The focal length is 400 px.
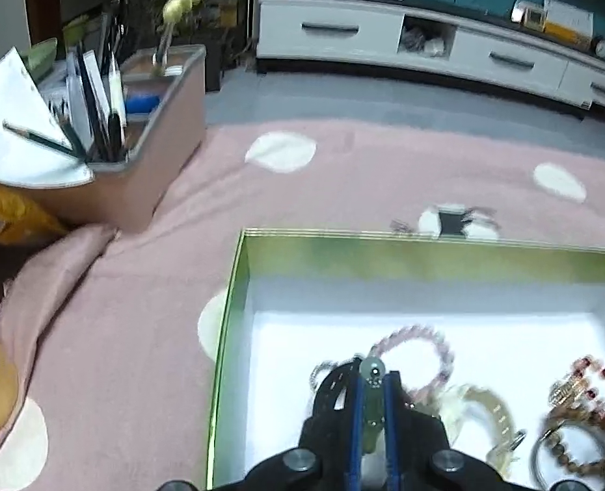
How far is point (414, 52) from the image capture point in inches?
63.09

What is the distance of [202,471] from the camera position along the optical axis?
187 mm

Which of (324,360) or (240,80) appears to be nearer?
(324,360)

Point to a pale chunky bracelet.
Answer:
(485, 402)

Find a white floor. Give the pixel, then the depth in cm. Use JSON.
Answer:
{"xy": [579, 329], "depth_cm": 25.0}

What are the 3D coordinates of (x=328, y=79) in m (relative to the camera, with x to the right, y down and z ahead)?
(0.093, -0.748, 1.690)

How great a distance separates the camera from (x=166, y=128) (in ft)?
1.068

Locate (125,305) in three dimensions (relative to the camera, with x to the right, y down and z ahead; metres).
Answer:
(-0.128, 0.040, 0.265)

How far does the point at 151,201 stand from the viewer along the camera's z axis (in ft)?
1.073

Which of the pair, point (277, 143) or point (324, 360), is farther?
point (277, 143)

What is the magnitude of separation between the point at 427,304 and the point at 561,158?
0.359 m

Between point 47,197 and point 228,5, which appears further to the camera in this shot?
point 228,5

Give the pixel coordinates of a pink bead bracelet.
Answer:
(423, 342)

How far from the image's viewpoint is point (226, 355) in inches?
6.53

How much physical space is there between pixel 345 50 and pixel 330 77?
6.09 inches

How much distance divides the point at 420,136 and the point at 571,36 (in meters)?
1.967

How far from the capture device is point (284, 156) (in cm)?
39.5

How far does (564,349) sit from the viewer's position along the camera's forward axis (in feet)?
0.781

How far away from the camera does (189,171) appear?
0.378m

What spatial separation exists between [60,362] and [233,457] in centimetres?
15.1
